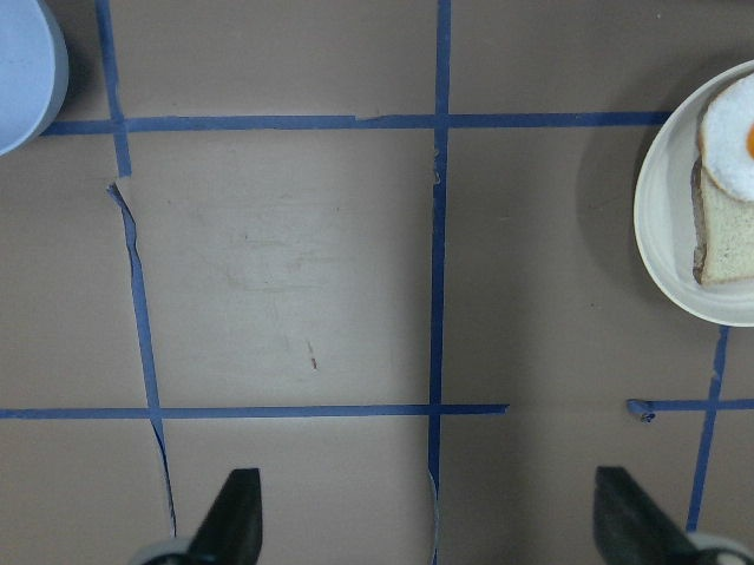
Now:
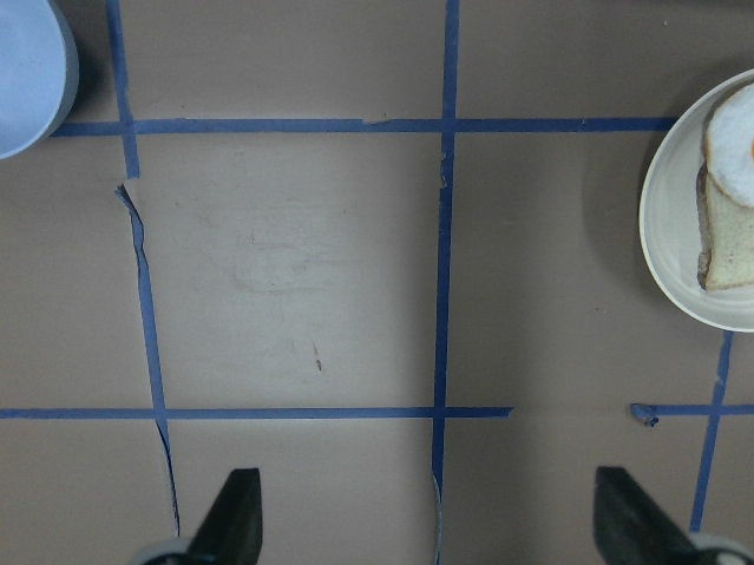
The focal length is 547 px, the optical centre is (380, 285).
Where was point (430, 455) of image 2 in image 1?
[426, 453]
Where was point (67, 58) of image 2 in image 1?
[57, 56]
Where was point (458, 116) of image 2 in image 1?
[451, 111]
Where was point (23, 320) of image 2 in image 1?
[16, 320]
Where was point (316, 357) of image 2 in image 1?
[311, 356]
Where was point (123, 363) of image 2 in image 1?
[117, 363]
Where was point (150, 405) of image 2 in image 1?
[144, 404]
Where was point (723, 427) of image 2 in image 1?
[720, 422]
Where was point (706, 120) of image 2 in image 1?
[700, 114]
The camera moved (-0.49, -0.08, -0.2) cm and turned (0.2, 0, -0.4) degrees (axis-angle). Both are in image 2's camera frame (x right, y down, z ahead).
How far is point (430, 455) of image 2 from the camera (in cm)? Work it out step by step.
In image 1: (426, 453)
Lens distortion: small
Corrected for the turn = (426, 453) rotated by (-0.2, 0, 0.4) degrees = (425, 455)
Parallax in x = 425 - 430 = -5 px, too small to triangulate
Depth ~ 48.2 cm
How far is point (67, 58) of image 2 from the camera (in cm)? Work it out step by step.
In image 1: (57, 56)
Lens distortion: small
Corrected for the turn = (57, 56) rotated by (-0.2, 0, 0.4) degrees = (59, 56)
Parallax in x = 59 - 67 = -8 px, too small to triangulate
Depth ~ 36.4 cm
